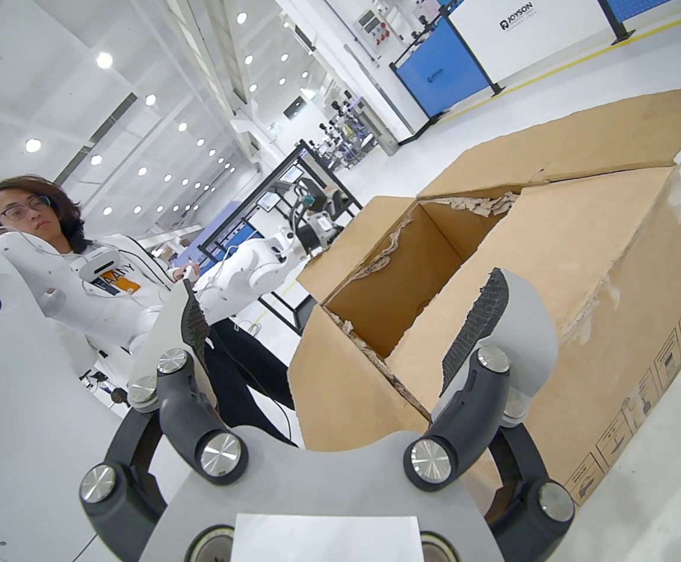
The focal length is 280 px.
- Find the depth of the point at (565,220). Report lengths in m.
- 0.21 m
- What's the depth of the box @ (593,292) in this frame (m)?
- 0.16 m
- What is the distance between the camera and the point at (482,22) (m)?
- 2.53 m
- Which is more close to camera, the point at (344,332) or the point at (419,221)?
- the point at (344,332)
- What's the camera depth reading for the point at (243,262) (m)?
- 0.52 m
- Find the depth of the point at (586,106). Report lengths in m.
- 1.58 m
